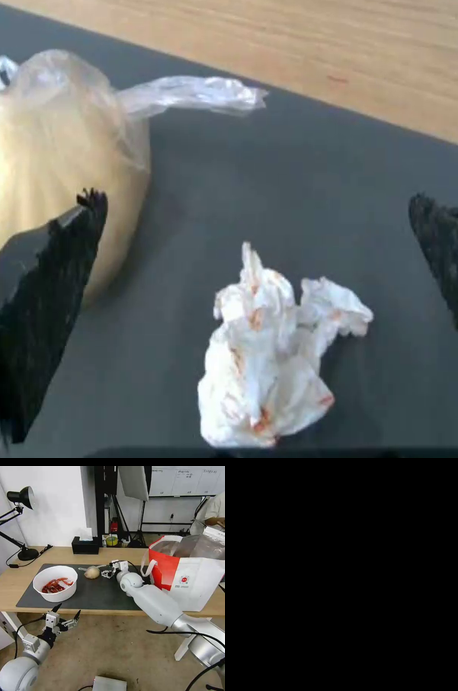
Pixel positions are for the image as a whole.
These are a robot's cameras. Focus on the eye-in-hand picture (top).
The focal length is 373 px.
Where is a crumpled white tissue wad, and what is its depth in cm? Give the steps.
Location: (278, 359)
Opposite edges: (211, 334), (331, 391)
Size in pixels = √((331 - 211)² + (391 - 334)²) = 133 px
True size ≈ 4.1 cm
Depth = focal length × true size / size in pixels = 373 × 4.1 / 133 = 11.5 cm
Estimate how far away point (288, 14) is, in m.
0.280
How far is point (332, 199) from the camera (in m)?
0.184
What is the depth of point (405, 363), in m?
0.142
